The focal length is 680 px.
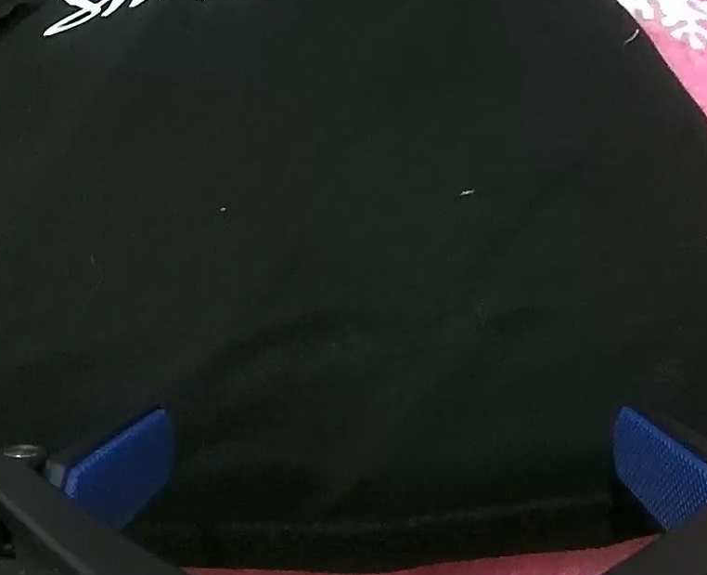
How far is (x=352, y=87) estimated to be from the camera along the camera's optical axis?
258 mm

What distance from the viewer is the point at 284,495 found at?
15.6 cm

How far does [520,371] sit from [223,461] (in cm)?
7.4

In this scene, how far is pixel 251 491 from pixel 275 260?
0.071 m

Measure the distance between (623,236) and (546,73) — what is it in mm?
85

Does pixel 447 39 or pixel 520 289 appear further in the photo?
pixel 447 39

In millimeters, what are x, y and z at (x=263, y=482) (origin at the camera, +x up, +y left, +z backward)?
(-46, 21, -159)

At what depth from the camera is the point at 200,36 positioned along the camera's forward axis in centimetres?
31.8

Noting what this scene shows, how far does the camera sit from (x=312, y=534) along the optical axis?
0.150m

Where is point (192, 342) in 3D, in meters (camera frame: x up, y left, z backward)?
(-0.015, 0.044, -0.188)

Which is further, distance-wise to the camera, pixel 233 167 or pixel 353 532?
pixel 233 167

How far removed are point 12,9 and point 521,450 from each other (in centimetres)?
42.5

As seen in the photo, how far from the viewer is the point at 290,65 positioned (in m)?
0.280

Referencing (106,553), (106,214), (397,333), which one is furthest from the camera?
(106,214)

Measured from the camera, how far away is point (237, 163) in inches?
9.40

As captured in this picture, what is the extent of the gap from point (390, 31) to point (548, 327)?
17.0 cm

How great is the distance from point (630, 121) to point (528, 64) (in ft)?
0.168

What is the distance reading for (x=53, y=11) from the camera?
0.394 metres

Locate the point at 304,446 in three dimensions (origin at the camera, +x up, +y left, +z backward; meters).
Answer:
(-0.037, 0.012, -0.162)

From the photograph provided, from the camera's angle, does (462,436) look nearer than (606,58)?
Yes

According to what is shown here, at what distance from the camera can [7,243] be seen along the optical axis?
234mm

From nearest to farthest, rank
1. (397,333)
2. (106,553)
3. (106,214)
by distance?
(106,553)
(397,333)
(106,214)

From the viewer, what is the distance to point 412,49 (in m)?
0.270
